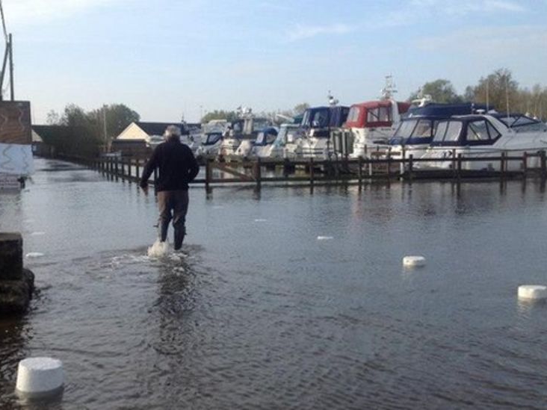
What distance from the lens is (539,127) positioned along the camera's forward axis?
99.9 feet

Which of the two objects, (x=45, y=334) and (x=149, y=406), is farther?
(x=45, y=334)

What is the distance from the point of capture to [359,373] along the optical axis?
4.88 metres

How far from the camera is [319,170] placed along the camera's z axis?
3275cm

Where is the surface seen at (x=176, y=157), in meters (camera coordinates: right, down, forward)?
(-1.40, -0.69, 10.02)

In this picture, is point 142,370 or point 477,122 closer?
point 142,370

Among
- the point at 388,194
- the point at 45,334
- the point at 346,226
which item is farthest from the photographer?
the point at 388,194

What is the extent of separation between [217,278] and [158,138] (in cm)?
5967

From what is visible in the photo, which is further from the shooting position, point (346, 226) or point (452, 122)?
point (452, 122)

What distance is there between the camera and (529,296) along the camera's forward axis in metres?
7.02

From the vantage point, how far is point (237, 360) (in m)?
5.15

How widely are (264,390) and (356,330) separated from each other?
154 centimetres

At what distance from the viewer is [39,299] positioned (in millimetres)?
7052

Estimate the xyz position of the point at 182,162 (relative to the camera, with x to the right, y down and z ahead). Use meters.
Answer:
(-1.31, -0.62, 10.01)

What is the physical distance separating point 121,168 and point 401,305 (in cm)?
2854

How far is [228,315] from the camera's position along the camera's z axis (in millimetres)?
6380

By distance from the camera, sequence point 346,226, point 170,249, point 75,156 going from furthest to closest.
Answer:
point 75,156, point 346,226, point 170,249

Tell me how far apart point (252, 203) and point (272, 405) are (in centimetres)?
1408

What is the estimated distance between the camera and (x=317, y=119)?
1679 inches

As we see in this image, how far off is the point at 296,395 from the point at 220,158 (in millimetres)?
38483

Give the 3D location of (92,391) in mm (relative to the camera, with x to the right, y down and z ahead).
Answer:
(-1187, 1224, 4515)

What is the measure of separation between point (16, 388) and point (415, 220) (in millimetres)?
10421

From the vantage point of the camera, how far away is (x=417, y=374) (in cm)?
485
